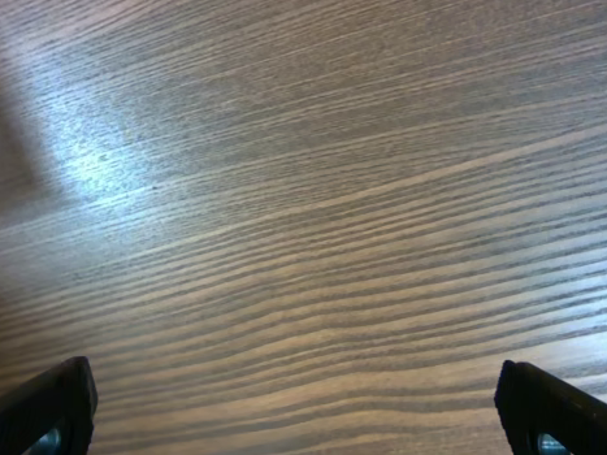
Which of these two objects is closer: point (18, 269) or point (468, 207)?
point (468, 207)

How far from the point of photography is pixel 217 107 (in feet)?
0.731

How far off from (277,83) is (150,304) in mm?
149

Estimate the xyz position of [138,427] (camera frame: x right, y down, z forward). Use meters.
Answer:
(-0.108, 0.131, 0.277)

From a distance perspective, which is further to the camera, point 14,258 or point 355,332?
point 14,258

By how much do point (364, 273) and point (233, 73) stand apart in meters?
0.127

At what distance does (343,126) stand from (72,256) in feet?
0.590

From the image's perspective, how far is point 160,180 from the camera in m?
0.237

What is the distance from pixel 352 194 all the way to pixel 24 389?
0.566 ft

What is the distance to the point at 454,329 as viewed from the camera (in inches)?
9.08

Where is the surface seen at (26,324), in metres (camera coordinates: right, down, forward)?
(-0.179, 0.063, 0.272)

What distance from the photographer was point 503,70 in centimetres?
19.9

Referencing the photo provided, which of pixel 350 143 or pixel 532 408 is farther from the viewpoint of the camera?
pixel 350 143

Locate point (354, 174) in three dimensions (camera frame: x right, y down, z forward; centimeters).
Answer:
(2.7, -2.7, 22.0)

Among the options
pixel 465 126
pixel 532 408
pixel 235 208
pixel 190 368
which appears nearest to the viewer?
pixel 532 408

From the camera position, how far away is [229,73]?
0.218 metres

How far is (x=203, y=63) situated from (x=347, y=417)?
217 millimetres

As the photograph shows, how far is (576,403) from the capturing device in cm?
7.1

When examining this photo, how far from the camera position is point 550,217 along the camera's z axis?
0.210 metres

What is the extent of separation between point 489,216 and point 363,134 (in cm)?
7.7

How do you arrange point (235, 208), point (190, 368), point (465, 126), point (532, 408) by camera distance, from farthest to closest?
point (190, 368), point (235, 208), point (465, 126), point (532, 408)

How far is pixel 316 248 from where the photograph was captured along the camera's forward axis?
232 mm

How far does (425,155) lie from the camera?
0.213 meters
